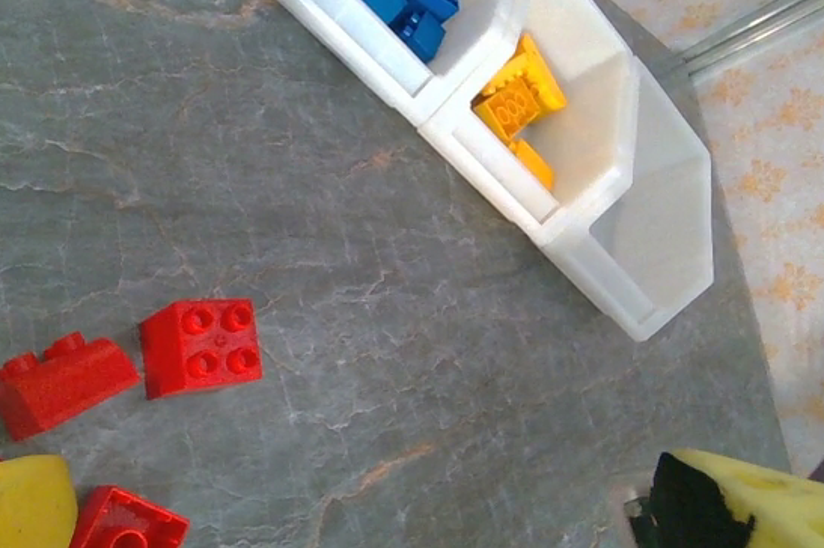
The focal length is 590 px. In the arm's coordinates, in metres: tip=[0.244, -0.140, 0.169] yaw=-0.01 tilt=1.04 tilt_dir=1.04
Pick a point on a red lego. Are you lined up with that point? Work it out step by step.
Red lego: at (199, 344)
Where the gripper would land if lowered vertically: (91, 495)
Gap right in the picture ≈ 0.025 m
Gap up in the picture ≈ 0.051 m
Picture right, in the arm's axes = (cos(yaw), sin(yaw)) = (cos(-0.01), sin(-0.01)) = (1.000, -0.010)
Picture up, in the arm's axes = (-sin(yaw), cos(yaw)) = (0.010, 1.000)
Move = gap right × picture right + gap up × picture up = 0.025 × (1.000, -0.010) + 0.051 × (0.010, 1.000) = (0.026, 0.051) m
New position = tip + move = (0.244, -0.140) + (0.026, 0.051) = (0.270, -0.089) m
Distance to move = √(0.026² + 0.051²) = 0.057 m
Lined up (within 0.02 m)? 0.057 ≥ 0.02, so no
